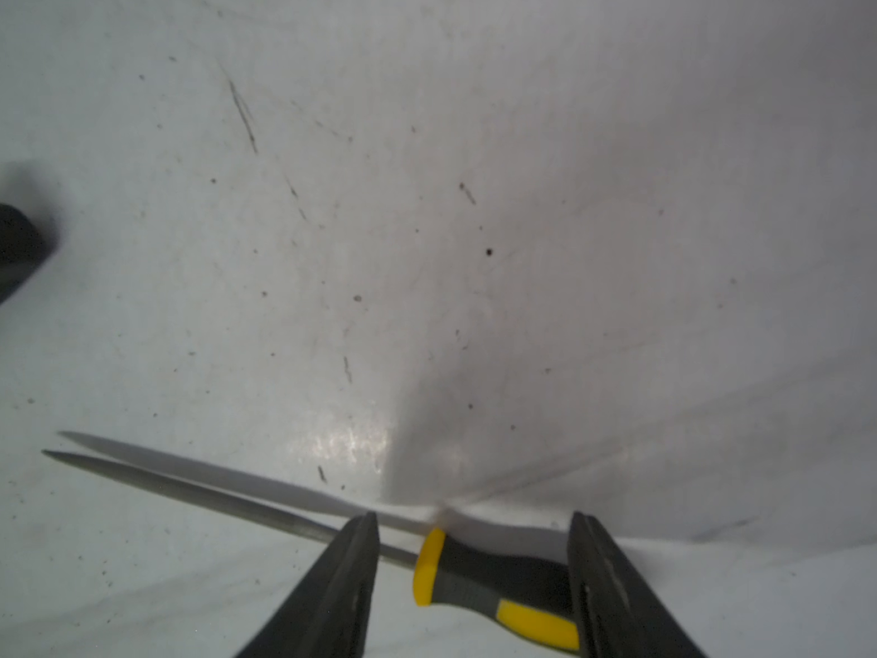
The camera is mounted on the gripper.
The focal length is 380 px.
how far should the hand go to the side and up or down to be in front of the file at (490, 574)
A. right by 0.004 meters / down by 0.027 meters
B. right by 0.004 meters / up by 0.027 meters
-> A
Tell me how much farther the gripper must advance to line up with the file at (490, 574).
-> 0.008 meters
